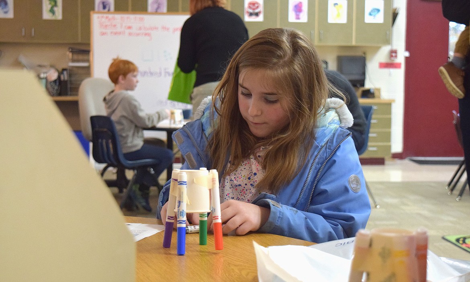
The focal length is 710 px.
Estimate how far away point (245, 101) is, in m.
1.693
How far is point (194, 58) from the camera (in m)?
3.279
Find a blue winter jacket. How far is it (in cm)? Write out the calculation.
Location: (310, 190)
Edge pixels: (173, 139), (367, 198)
Apparent span = √((367 - 173)² + (198 - 139)²) = 203 px
Actual span ≈ 44.3 cm
Distance from the camera = focal length · actual span / apparent span = 710 · 44.3 / 203 = 154.9 cm
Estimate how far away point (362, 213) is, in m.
1.512
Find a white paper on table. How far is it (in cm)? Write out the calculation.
Location: (144, 229)
Edge pixels: (129, 230), (164, 229)
Apparent span = √((164 - 129)² + (230 - 229)²) = 35 px
Actual span ≈ 7.0 cm
Distance from the camera = focal length · actual span / apparent span = 710 · 7.0 / 35 = 142.0 cm
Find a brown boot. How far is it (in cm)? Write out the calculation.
Location: (452, 79)
Edge pixels: (445, 63), (462, 97)
Apparent span = √((462 - 445)² + (97 - 63)²) = 38 px
Actual span ≈ 13.5 cm
Distance from the camera = focal length · actual span / apparent span = 710 · 13.5 / 38 = 252.2 cm
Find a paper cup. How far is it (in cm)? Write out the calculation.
Location: (198, 191)
Edge pixels: (197, 170), (199, 213)
Apparent span = √((199 - 197)² + (213 - 170)²) = 43 px
Actual span ≈ 7.5 cm
Distance from the camera = focal length · actual span / apparent span = 710 · 7.5 / 43 = 123.8 cm
